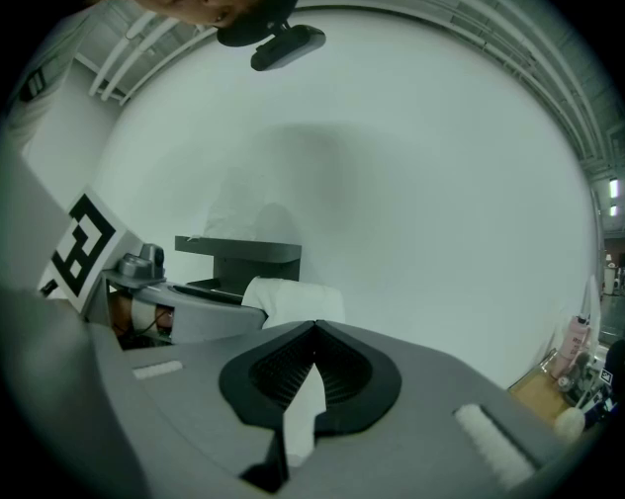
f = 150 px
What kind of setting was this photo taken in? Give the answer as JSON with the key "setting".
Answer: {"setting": "indoor space with pale walls and exposed pipes along the ceiling"}
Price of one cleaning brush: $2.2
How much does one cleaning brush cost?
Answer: $2.2
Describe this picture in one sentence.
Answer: A fisheye view shows a grey device with a black pointed-oval piece at the front, a black-and-white marker on the left, and a large pale wall behind, with some clutter at the far right.
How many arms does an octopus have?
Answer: Eight arms
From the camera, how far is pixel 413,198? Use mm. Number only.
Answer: 205
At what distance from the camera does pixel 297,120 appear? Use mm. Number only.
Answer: 227
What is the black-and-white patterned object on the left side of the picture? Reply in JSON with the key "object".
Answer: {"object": "square black-and-white fiducial marker"}
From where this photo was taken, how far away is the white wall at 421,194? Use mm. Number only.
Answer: 202
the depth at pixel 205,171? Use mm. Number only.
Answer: 251
